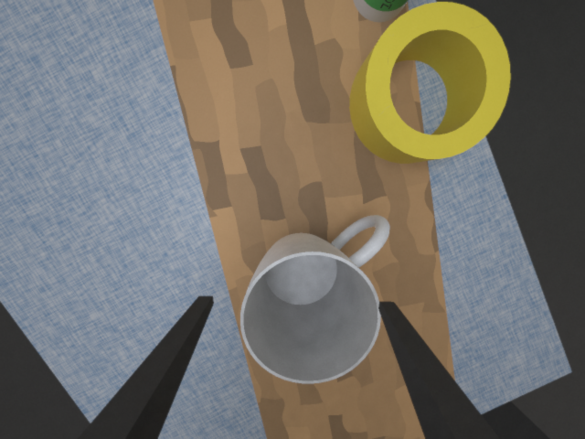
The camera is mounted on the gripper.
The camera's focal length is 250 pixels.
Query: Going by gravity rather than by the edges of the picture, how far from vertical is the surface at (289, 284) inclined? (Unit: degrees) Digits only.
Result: 90
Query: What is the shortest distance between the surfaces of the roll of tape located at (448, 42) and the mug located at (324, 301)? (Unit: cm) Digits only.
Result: 5.3
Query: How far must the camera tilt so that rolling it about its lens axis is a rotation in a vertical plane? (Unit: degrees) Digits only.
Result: 82
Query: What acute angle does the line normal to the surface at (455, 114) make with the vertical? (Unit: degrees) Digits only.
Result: 90
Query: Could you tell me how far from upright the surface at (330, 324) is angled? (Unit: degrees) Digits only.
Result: 5
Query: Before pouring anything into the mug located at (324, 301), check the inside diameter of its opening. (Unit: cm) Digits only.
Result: 8.8
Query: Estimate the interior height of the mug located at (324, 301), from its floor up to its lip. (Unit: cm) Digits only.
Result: 9.5
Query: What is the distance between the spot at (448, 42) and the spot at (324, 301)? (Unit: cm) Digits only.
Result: 24.9
